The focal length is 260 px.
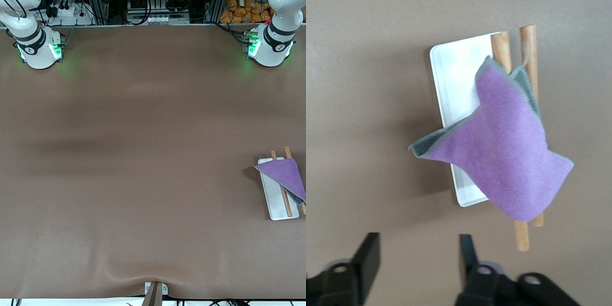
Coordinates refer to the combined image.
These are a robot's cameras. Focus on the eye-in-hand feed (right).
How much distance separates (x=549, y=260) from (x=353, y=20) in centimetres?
53.8

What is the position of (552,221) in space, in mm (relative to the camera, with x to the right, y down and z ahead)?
(173, 128, 504)

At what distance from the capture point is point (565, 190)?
1.603 ft

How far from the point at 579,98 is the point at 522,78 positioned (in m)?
0.228

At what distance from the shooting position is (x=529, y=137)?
26.2cm

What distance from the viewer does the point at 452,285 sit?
477 millimetres

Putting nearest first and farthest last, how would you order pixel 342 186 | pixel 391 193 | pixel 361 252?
pixel 361 252, pixel 342 186, pixel 391 193

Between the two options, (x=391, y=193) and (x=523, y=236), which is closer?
(x=523, y=236)

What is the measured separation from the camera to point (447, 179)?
403mm

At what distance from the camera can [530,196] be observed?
0.940 feet

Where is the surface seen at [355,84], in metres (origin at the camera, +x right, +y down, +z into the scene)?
(-0.129, -0.085, 0.317)

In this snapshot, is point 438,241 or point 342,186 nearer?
point 342,186

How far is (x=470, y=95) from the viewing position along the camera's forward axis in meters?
0.367

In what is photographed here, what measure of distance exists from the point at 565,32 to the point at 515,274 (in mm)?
434

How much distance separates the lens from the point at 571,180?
1.593 feet

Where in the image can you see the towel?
(509,162)

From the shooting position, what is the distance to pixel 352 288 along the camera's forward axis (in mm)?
98

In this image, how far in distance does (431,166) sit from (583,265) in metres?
0.420
